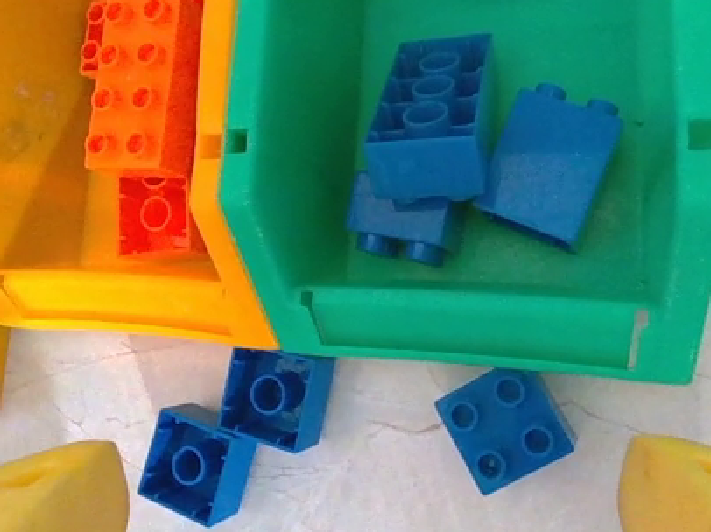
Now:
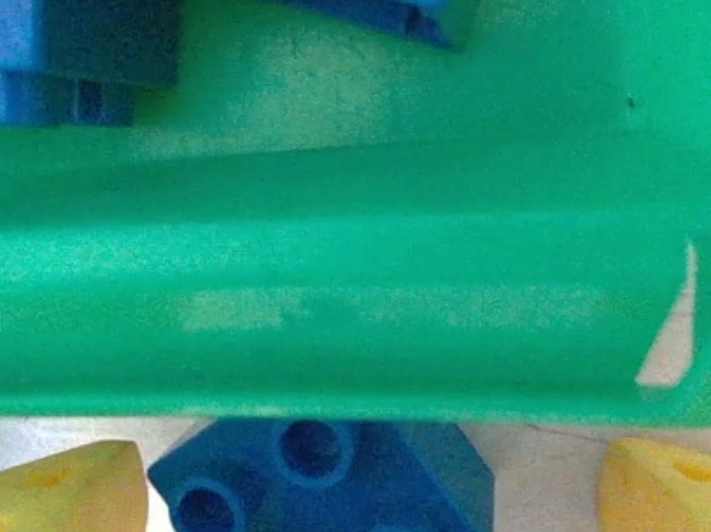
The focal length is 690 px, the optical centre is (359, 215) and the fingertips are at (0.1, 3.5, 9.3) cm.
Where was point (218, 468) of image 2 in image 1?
[469, 397]
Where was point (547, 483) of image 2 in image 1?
[601, 441]
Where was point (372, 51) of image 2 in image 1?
[540, 251]
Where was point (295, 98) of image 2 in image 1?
[509, 265]
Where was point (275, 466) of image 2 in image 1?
[494, 397]
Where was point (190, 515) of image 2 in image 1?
[456, 415]
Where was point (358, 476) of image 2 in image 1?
[525, 404]
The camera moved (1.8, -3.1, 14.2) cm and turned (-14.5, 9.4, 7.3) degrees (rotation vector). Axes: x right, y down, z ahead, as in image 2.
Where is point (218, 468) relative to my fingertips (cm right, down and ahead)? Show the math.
Same point in image 1: (469, 397)
Lens distortion: small
With the camera's turn undone = (469, 397) rotated by (14.5, -9.4, -7.3) degrees = (363, 210)
Disparity in y = 210 - 468 = -258 px
Pixels from centre = 210 - 215 = -5 px
Depth = (focal length * move down - pixels from centre * move ahead) / disparity = (690 * (-3.1) - (-5) * 14.2) / (-258) = (-2139 - (-71)) / (-258) = -2068 / (-258) = 8.0 cm
Right of the camera = (x - centre x) * depth / focal length = (218 - 359) * 8.0 / 690 = -1.6 cm
Down from the camera = (y - centre y) * depth / focal length = (468 - 215) * 8.0 / 690 = 2.9 cm
From the fingertips = (right, down, depth) - fingertips = (-1.6, 2.9, 8.0) - (0.1, 3.5, 9.3) = (-1.7, -0.6, -1.3) cm
Between the fingers? maybe
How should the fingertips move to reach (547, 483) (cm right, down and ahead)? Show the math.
Same point in image 1: (601, 441)
Lens distortion: small
With the camera's turn undone = (601, 441) rotated by (14.5, -9.4, -7.3) degrees = (486, 231)
Disparity in y = 231 - 483 = -252 px
Pixels from centre = 231 - 215 = 16 px
Depth = (focal length * move down - pixels from centre * move ahead) / disparity = (690 * (-3.1) - 16 * 14.2) / (-252) = (-2139 - 227.2) / (-252) = -2366.2 / (-252) = 9.4 cm
Right of the camera = (x - centre x) * depth / focal length = (547 - 359) * 9.4 / 690 = 2.6 cm
Down from the camera = (y - centre y) * depth / focal length = (483 - 215) * 9.4 / 690 = 3.7 cm
From the fingertips = (right, down, depth) - fingertips = (2.6, 3.7, 9.4) - (0.1, 3.5, 9.3) = (2.5, 0.2, 0.1) cm
Between the fingers? maybe
